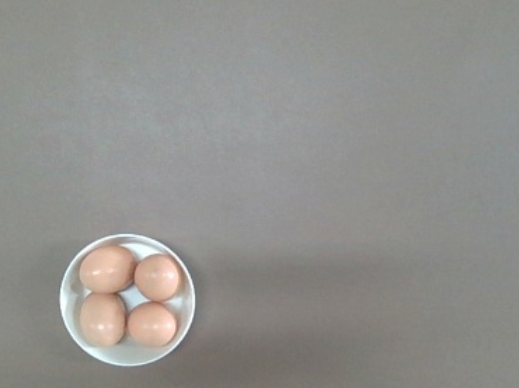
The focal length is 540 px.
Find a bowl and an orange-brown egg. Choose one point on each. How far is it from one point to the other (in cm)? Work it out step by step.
Bowl: at (126, 353), depth ~ 49.4 cm
Orange-brown egg: at (101, 315), depth ~ 47.8 cm
Offset in the image plane ~ 4.1 cm
Depth offset = 49.4 - 47.8 = 1.6 cm
Distance = sqrt(offset in the image plane**2 + depth offset**2) = sqrt(4.1**2 + 1.6**2) = 4.4 cm
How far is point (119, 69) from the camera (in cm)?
49.4
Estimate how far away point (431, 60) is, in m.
0.498
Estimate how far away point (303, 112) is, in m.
0.502
